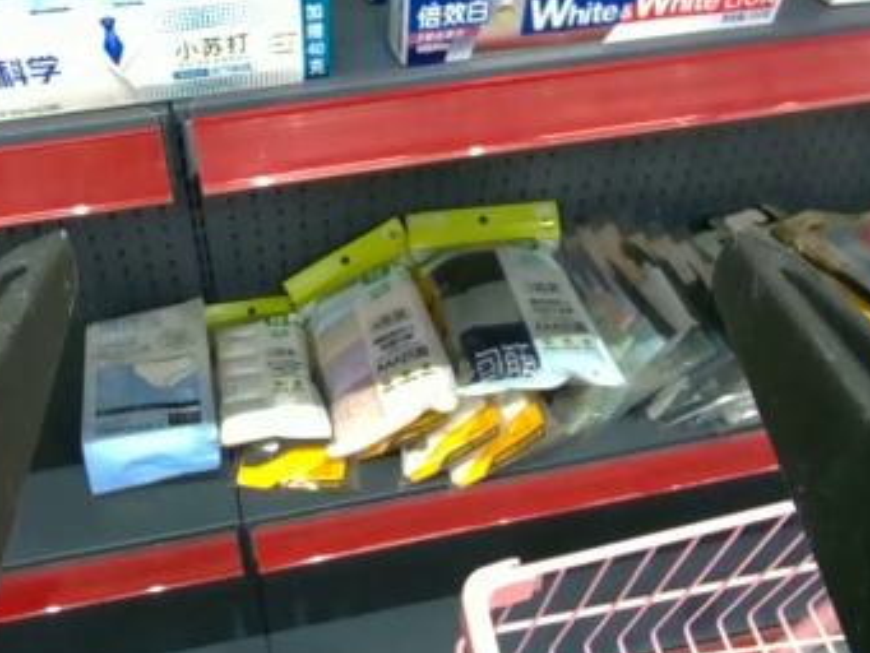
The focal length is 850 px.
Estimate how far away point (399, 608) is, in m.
1.053
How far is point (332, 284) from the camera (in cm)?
84.2
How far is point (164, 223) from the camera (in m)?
0.813
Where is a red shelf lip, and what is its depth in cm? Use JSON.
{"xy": [325, 139], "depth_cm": 43.8}
